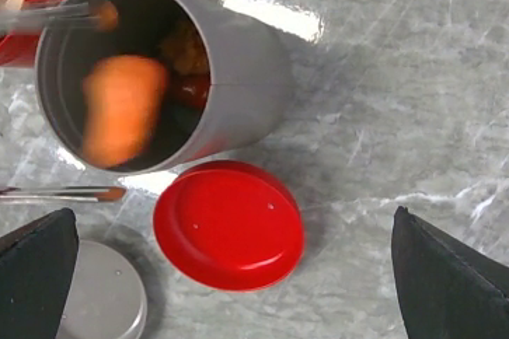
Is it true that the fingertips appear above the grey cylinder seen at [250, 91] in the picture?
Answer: No.
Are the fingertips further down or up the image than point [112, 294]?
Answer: In the image, the fingertips appear further up.
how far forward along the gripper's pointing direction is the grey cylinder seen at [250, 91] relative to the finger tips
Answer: Roughly 152 mm ahead of the tips.
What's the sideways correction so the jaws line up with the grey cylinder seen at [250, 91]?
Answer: About 4 mm right, I think.
